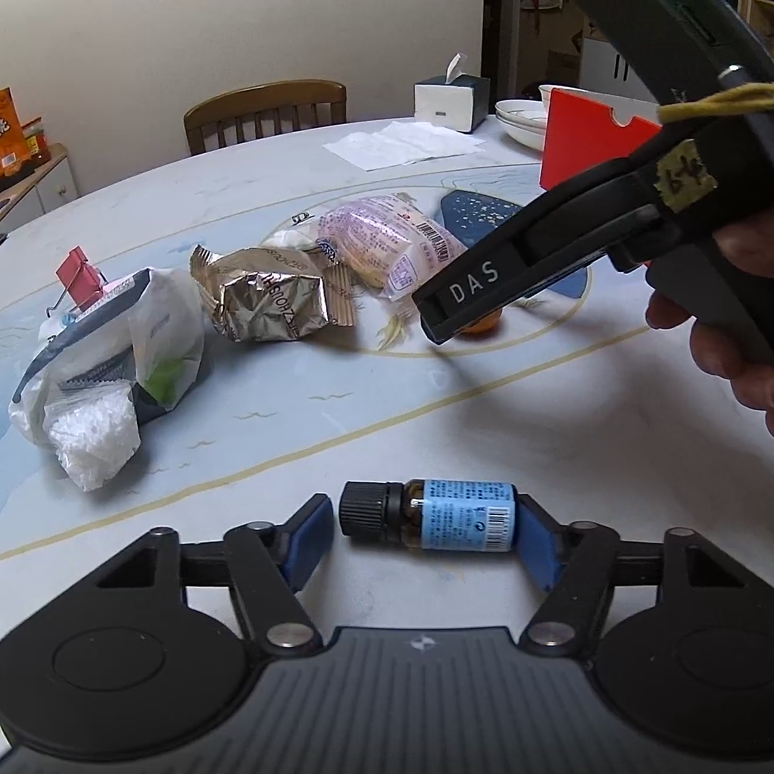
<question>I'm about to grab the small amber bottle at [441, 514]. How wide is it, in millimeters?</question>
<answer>23mm</answer>
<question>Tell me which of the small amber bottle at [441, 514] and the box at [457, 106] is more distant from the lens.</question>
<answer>the box</answer>
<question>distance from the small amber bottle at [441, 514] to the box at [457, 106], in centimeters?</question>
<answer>59.7cm</answer>
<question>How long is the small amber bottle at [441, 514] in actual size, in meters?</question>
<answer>0.057m</answer>
